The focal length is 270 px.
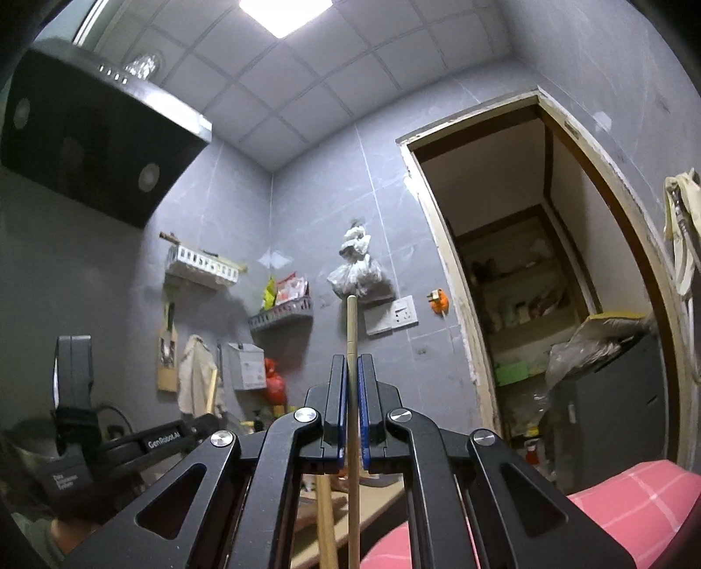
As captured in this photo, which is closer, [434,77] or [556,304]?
[434,77]

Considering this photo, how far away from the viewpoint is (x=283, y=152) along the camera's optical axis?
138.6 cm

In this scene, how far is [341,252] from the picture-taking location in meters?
0.90

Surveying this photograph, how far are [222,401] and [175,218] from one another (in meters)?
0.69

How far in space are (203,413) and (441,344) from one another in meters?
0.74

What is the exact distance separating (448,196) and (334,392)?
192.6 cm

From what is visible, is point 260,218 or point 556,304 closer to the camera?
point 260,218

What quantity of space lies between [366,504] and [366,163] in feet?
4.01

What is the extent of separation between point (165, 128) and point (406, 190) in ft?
2.69

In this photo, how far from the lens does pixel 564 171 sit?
1.08 meters

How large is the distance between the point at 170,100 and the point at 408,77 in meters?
1.11

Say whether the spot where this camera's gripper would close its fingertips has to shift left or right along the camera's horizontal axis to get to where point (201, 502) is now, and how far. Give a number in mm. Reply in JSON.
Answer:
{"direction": "left", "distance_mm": 35}

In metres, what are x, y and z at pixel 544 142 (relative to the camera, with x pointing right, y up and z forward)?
(1.223, 0.937, 1.144)

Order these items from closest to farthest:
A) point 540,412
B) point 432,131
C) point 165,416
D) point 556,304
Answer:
point 165,416, point 432,131, point 540,412, point 556,304

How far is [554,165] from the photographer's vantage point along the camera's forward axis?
1.18 meters

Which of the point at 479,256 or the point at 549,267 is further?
the point at 479,256

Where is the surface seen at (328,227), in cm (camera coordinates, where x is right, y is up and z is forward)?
(-8.0, 26.8, 109.8)

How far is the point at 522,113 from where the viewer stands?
81.1 cm

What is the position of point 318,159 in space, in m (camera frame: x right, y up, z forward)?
(-0.154, 0.695, 1.290)

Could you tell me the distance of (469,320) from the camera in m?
0.72

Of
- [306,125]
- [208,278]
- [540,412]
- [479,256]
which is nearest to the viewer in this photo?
[208,278]

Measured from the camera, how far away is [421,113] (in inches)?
39.60

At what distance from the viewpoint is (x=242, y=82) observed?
3.012 feet

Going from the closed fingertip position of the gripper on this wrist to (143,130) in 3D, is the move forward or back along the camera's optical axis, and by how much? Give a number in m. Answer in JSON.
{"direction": "forward", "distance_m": 0.269}

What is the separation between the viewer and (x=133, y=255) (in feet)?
2.18

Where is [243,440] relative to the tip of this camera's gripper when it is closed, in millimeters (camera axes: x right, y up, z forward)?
(-34, -10, -58)

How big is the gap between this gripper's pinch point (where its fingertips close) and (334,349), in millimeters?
802
